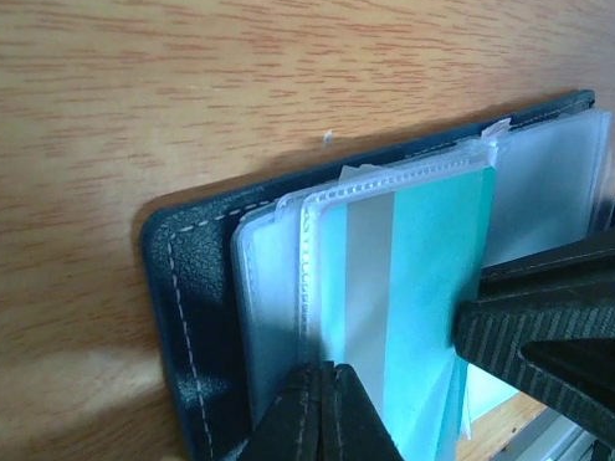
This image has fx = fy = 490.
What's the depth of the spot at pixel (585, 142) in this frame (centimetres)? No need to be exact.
15 cm

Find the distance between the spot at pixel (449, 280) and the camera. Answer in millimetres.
116 mm

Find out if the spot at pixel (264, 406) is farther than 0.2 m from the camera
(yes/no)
No

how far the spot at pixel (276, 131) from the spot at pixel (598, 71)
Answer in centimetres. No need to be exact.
14 cm

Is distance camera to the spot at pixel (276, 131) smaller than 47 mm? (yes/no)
No

